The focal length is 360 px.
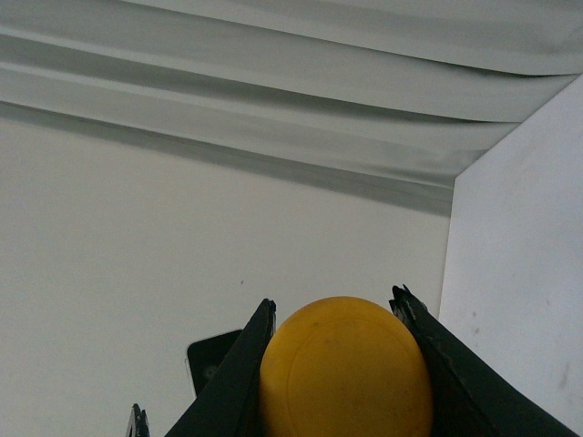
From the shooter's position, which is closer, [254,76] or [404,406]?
[404,406]

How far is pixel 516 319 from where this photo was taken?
0.505 metres

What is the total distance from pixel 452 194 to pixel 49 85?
2.681 feet

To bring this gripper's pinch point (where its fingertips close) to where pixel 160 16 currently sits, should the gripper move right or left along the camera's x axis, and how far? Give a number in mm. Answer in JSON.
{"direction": "left", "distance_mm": 170}

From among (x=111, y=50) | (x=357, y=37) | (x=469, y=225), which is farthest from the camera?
(x=469, y=225)

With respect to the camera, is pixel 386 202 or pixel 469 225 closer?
pixel 469 225

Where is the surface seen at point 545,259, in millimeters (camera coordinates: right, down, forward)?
(333, 49, 472)

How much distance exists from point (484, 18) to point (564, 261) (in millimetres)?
301

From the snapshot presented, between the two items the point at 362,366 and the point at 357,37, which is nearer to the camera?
the point at 362,366

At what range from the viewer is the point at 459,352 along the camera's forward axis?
0.251ft

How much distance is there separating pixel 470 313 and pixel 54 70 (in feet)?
2.658

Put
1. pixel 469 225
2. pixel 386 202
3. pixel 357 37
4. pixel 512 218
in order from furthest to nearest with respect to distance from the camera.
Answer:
pixel 386 202
pixel 469 225
pixel 512 218
pixel 357 37

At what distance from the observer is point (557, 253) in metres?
0.454

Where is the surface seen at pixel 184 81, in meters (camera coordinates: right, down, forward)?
(-0.168, -0.221, 0.564)

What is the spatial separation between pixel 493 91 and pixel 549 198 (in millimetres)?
166

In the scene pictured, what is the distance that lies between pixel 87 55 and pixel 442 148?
60.7cm

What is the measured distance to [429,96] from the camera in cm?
52.1

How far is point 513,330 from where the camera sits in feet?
1.663

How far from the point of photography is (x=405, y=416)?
0.071 metres

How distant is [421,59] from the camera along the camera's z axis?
0.457 metres

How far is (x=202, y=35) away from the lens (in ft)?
1.511

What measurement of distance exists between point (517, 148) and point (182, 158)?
644 millimetres

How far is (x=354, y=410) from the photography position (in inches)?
2.74

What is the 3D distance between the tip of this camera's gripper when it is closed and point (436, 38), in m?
0.435

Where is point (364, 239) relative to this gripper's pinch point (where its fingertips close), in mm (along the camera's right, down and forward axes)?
(149, 14, 680)

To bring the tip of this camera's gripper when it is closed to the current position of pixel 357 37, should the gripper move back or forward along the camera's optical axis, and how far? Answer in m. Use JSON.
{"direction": "forward", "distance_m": 0.333}

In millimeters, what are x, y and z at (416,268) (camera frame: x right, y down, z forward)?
(265, 96, 770)
